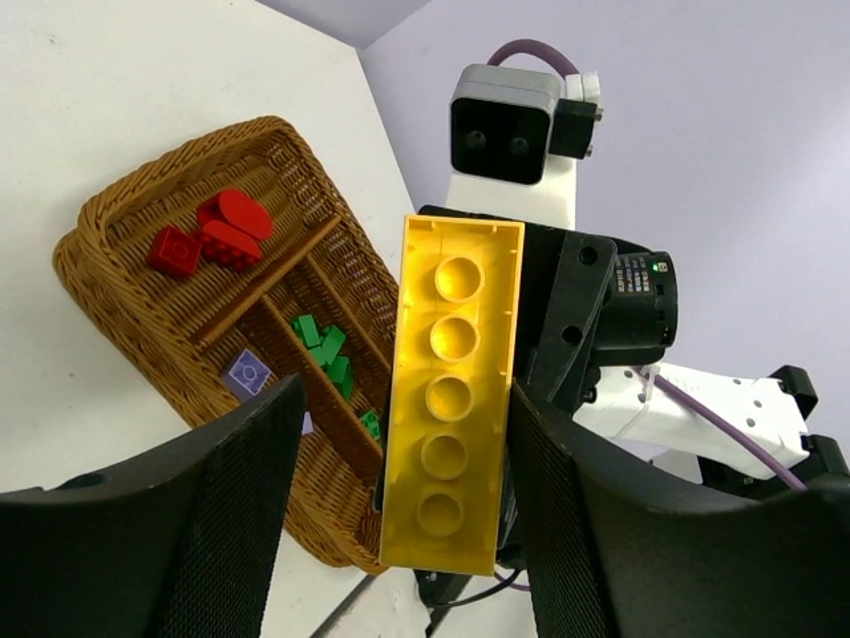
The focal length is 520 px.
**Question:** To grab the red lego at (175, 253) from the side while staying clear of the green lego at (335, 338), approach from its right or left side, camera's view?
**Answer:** Left.

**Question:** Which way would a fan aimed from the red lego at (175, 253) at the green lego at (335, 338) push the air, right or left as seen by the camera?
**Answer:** Right.

